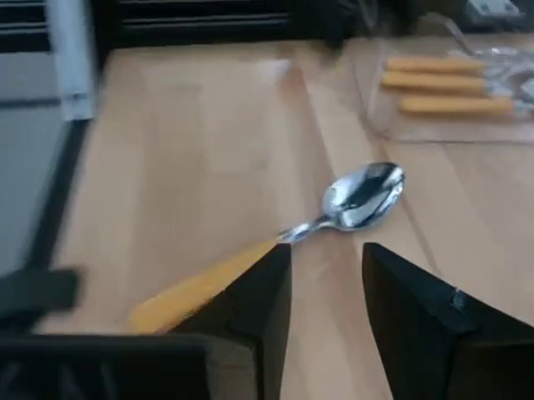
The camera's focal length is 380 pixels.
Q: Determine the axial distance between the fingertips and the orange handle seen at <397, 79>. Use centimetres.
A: 25.6
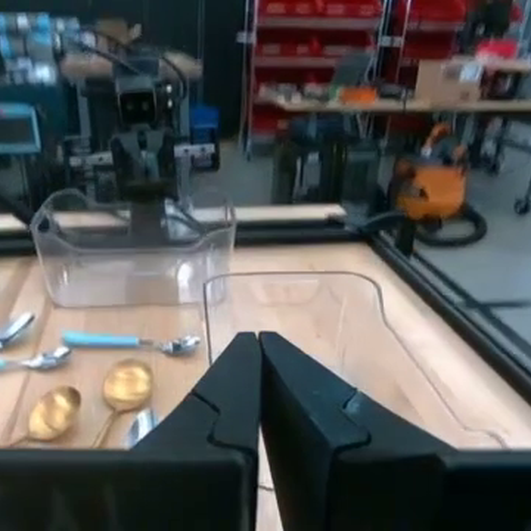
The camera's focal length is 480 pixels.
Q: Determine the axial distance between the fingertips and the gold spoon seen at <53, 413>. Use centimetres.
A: 24.3
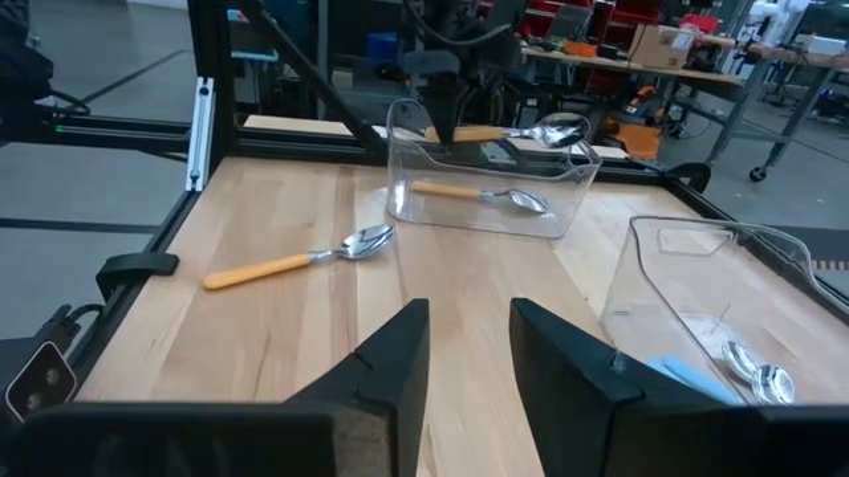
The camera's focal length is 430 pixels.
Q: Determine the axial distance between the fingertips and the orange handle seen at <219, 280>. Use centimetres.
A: 24.4
